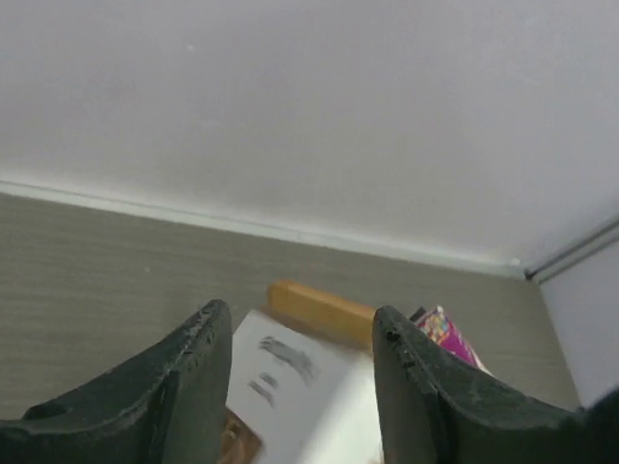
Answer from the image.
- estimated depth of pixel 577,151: 67.0 cm
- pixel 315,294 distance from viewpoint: 45.7 cm
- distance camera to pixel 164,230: 63.6 cm
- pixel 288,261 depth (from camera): 69.9 cm
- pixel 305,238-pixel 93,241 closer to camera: pixel 93,241
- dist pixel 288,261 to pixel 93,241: 24.2 cm
